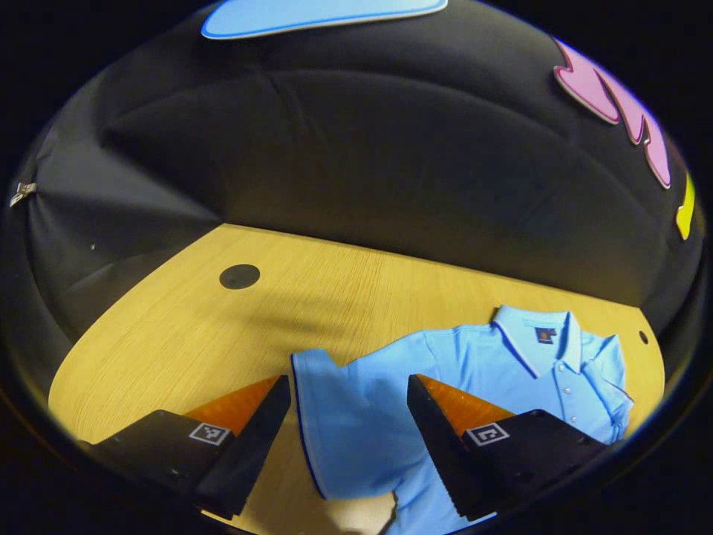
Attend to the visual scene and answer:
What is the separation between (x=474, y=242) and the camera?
29.2 cm

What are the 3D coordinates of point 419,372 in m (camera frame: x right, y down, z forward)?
(0.057, 0.108, 0.194)

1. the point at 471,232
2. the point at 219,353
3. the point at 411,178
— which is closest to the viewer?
the point at 219,353

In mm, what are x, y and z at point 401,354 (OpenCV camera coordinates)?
(42, 92, 209)

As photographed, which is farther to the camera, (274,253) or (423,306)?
(274,253)

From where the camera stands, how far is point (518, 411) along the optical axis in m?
0.145

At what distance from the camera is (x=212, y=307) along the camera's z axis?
0.208 metres

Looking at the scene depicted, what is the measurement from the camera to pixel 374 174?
244 millimetres

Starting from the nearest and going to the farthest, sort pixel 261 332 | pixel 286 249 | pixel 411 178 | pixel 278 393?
pixel 278 393 < pixel 261 332 < pixel 411 178 < pixel 286 249

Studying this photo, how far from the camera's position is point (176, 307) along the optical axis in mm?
196

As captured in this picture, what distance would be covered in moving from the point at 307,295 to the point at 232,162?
0.710ft

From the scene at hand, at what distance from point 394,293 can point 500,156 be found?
212 millimetres

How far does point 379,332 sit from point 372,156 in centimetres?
20.3

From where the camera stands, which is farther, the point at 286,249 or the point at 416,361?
the point at 286,249

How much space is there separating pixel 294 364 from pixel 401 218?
22.1cm

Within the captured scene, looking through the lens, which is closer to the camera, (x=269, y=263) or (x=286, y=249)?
(x=269, y=263)

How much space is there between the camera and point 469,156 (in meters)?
0.199

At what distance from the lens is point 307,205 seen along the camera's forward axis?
0.301 metres

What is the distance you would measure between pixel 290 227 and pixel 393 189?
0.165m

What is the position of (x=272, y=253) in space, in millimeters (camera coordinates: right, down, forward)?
(-110, -21, 302)

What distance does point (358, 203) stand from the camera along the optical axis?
284 mm

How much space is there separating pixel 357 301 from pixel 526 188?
0.243m

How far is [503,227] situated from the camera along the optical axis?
10.16 inches
